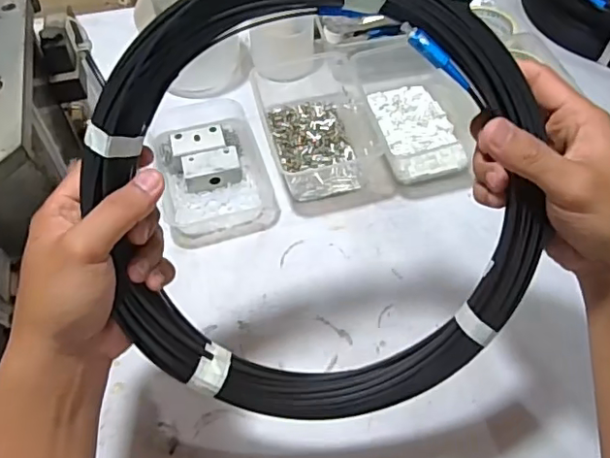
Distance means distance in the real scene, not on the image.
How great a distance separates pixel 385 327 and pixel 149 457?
0.235 meters

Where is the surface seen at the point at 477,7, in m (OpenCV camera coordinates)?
(0.248, -0.318, 0.778)

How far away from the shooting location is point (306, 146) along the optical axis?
648 mm

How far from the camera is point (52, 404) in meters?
0.314

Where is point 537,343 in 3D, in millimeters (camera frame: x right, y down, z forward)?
(212, 104, 509)

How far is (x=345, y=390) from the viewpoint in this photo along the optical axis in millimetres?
369

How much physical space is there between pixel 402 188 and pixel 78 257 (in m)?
0.414

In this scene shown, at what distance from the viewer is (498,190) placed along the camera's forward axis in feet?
1.135

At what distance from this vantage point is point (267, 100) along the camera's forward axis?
697mm

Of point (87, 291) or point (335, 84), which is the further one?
point (335, 84)

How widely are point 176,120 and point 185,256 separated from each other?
180 mm

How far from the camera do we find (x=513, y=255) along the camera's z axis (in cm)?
34.1

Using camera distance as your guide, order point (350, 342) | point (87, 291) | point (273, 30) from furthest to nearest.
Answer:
point (273, 30) > point (350, 342) > point (87, 291)

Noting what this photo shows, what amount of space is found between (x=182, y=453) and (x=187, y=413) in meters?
0.032

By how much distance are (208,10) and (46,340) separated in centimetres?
19.9

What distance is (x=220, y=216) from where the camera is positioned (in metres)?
0.605

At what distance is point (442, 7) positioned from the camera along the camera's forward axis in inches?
11.97

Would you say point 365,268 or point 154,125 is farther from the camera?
point 154,125

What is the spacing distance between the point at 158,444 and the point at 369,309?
8.82 inches

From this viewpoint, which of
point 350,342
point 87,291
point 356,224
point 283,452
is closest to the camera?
point 87,291

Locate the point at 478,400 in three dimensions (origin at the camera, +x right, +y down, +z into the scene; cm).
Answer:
(15.1, 14.8, 48.7)

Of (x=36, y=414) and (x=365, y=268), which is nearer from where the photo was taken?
(x=36, y=414)

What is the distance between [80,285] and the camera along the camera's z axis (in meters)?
0.301
